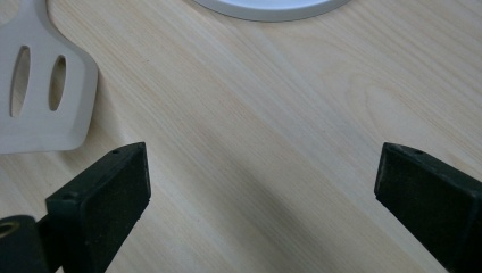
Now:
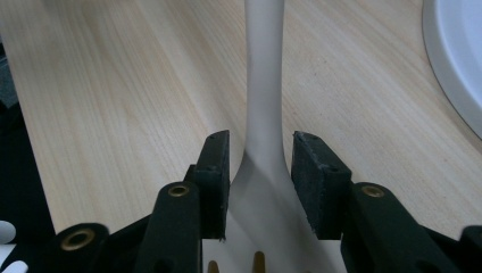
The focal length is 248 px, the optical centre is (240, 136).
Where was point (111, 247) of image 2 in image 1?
on the gripper
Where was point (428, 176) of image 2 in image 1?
[147, 15]
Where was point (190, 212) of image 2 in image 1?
on the gripper
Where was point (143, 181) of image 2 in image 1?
out of view
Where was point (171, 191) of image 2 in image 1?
on the gripper
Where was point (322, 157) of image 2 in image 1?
on the gripper
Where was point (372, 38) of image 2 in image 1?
out of view
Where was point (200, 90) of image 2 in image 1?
out of view
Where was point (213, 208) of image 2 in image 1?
on the gripper
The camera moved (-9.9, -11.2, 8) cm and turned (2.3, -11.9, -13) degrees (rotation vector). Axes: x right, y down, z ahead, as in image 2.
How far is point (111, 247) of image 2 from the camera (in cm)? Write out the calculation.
Match in image 1: it moves with the camera, so can't triangulate
Estimated depth ≈ 5.9 cm
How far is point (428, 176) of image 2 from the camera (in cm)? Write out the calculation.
Match in image 1: (147, 15)
Lens distortion: small
Corrected for the turn = (147, 15) rotated by (-2.3, 11.9, 13) degrees = (229, 21)
Shift in x = 229 − 428 = -199 px
Pixels from centre = 229 − 240 = -11 px
Depth = (focal length × move right − pixels from centre × move ahead) ÷ shift = (248 × (-9.9) − (-11) × 8) ÷ (-199) = (-2455.2 − (-88)) ÷ (-199) = -2367.2 ÷ (-199) = 11.9 cm
